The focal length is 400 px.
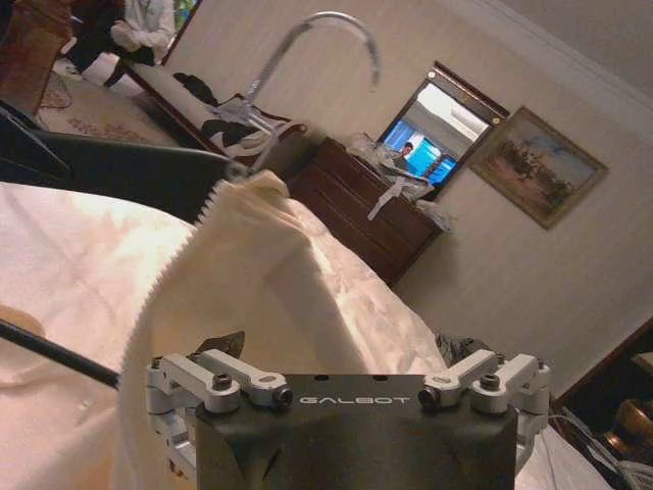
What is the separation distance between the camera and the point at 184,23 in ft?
13.64

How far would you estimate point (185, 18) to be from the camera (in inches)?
164.96

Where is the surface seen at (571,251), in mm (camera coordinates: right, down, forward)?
(1995, 34, 3162)

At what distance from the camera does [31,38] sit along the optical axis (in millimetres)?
714

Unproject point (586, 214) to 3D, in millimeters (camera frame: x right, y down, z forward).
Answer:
(2079, -256, 3114)

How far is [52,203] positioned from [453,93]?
10.881 ft

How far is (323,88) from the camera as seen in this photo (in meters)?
3.73

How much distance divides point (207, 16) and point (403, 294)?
3433 millimetres

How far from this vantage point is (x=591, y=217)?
3105mm

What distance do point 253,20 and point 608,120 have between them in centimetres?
326.4

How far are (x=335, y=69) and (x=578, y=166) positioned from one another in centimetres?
221.4

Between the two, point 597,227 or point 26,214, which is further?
point 597,227

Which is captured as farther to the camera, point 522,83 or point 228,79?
point 228,79

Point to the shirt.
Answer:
(256, 296)

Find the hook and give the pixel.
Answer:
(297, 30)

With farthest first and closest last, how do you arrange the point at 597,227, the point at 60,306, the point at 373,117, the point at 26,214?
the point at 373,117 > the point at 597,227 > the point at 26,214 > the point at 60,306

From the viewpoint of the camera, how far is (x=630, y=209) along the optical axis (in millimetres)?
3020

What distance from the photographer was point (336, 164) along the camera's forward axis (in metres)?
3.21

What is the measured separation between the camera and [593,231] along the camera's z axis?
3106mm
